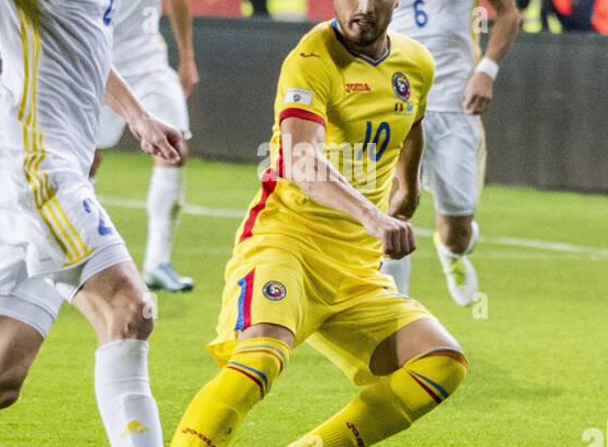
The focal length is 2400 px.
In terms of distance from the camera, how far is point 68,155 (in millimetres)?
6460

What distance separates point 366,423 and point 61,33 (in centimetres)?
142

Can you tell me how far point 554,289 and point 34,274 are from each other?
6483 mm

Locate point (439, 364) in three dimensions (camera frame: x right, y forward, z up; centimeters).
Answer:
(38, 676, -40)

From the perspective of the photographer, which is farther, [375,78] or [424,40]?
[424,40]

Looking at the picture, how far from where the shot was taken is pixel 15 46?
646 cm

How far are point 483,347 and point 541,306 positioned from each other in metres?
1.38

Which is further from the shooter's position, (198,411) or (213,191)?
(213,191)

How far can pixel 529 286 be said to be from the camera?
41.4 ft

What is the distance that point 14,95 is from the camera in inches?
255

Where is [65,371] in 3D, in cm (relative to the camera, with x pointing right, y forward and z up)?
(-97, 982, -61)

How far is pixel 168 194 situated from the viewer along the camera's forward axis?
1225cm

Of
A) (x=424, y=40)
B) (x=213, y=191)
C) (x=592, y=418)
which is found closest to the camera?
(x=592, y=418)

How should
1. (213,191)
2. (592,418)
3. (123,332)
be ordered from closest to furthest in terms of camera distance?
(123,332) → (592,418) → (213,191)

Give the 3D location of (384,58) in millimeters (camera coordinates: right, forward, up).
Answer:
(237, 7083, 486)

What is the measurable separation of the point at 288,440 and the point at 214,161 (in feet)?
36.3

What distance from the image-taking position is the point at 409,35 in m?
11.0

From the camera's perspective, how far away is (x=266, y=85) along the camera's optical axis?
748 inches

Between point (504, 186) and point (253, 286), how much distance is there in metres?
11.0

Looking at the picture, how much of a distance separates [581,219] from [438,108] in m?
4.87

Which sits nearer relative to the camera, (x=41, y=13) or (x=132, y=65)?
(x=41, y=13)

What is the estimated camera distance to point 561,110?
56.9ft

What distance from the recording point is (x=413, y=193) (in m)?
7.57
